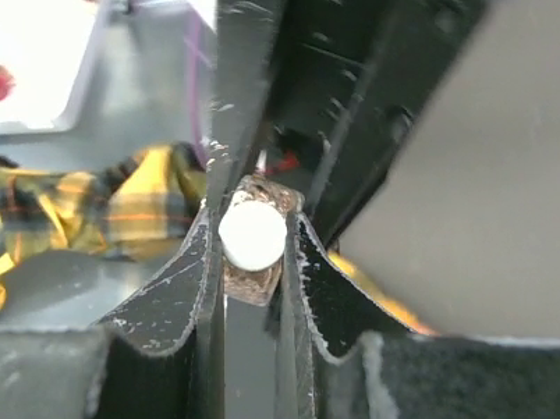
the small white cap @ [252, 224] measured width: 0.6 inches
